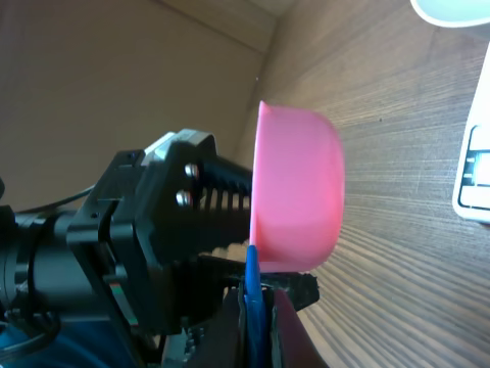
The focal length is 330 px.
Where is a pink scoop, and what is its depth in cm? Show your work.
Location: (298, 172)
Opposite edges: (293, 271), (302, 109)
Size in pixels = √((302 − 293)² + (271 − 109)²) = 162 px
Physical size ≈ 5.9 cm
Distance from the camera = focal length × physical size ÷ size in pixels = 330 × 5.9 ÷ 162 = 12.0 cm
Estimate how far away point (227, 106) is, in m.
0.867
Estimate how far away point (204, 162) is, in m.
0.159
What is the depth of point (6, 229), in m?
0.162
